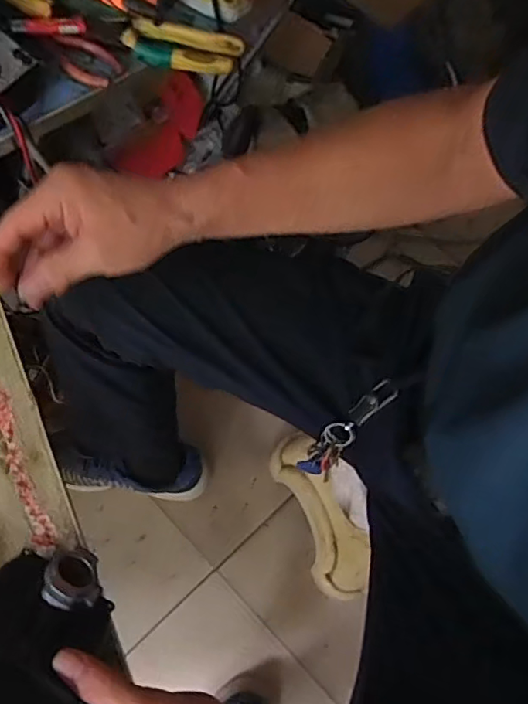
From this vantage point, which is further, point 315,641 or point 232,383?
point 315,641

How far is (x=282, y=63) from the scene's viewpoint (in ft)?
3.54

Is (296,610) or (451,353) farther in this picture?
(296,610)

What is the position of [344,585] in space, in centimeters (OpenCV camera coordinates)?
(13.0, 38.0, 84.8)

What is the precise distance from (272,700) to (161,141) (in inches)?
37.37

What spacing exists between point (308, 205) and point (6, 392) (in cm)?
30.5

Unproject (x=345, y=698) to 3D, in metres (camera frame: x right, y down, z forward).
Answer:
(0.132, 0.559, 0.818)

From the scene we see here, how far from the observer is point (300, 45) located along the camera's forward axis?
1060 mm

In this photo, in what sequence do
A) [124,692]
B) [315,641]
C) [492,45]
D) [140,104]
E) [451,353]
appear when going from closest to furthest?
[124,692], [451,353], [315,641], [140,104], [492,45]

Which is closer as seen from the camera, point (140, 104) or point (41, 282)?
point (41, 282)

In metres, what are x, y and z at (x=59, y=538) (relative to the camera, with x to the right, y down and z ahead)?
(-0.174, 0.158, 0.427)

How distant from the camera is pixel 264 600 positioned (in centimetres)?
87.1

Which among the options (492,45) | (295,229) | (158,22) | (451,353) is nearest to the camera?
(451,353)

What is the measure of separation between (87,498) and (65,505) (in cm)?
47.8

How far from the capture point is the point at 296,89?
3.255 ft

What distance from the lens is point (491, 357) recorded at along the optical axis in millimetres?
366

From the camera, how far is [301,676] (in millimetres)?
821

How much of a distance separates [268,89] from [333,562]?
2.607ft

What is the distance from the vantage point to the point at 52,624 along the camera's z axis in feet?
1.04

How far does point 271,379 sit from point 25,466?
0.825ft

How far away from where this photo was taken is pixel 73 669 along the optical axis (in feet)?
0.98

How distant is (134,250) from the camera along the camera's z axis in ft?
1.29

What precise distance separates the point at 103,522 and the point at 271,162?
26.95 inches
